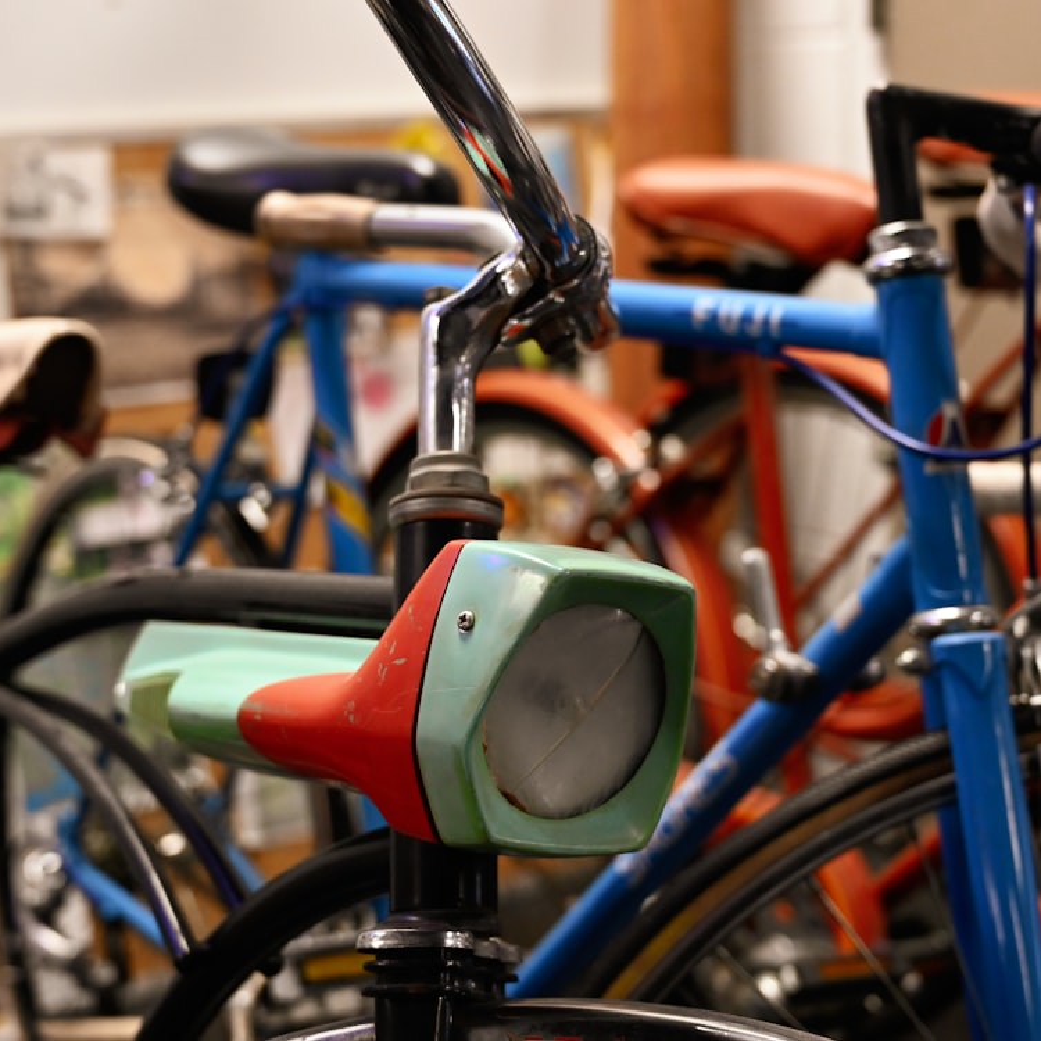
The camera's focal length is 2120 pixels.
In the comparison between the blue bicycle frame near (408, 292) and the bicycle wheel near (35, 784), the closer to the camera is the blue bicycle frame.
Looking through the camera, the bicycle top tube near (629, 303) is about 123 cm away.
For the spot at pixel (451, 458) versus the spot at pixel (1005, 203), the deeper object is the spot at pixel (1005, 203).
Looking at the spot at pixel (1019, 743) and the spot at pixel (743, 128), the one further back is the spot at pixel (743, 128).
